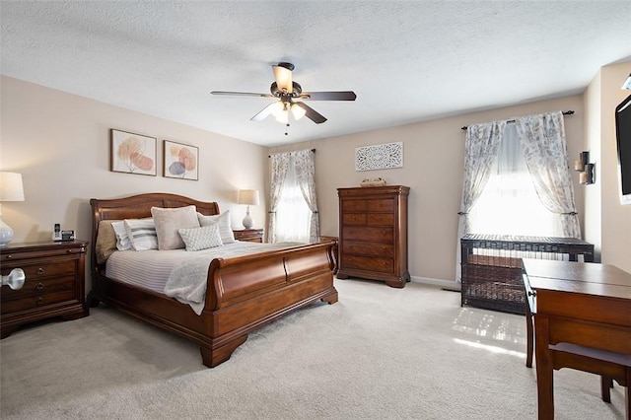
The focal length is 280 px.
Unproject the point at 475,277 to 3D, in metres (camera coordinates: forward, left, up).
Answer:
(3.39, -1.94, -0.82)

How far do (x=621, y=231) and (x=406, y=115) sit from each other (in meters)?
2.71

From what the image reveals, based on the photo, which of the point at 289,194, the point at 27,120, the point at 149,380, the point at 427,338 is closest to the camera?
the point at 149,380

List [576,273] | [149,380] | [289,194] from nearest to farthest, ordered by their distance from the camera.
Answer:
[576,273], [149,380], [289,194]

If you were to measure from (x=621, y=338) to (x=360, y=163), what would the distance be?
415 centimetres

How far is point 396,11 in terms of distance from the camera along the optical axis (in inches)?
78.6

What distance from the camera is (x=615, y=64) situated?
269cm

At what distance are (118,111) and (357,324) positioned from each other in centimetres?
414

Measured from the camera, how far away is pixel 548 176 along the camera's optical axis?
138 inches

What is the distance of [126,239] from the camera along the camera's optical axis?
3.45 metres

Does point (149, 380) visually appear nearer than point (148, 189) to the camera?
Yes

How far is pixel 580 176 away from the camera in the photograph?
3.04 metres

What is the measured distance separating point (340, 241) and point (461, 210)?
6.26ft

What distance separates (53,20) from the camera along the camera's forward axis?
211 cm

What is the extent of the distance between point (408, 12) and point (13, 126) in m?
4.09

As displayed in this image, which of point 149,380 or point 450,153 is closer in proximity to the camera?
point 149,380

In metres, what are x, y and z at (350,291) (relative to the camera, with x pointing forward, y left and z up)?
(4.05, -0.51, -1.18)

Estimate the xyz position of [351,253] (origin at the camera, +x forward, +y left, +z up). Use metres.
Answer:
(4.65, -0.60, -0.73)

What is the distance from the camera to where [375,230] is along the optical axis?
4.41 meters

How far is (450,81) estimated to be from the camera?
307cm

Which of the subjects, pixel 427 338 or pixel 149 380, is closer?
pixel 149 380

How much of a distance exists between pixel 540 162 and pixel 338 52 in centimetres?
296

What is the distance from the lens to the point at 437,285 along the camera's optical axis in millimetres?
4328
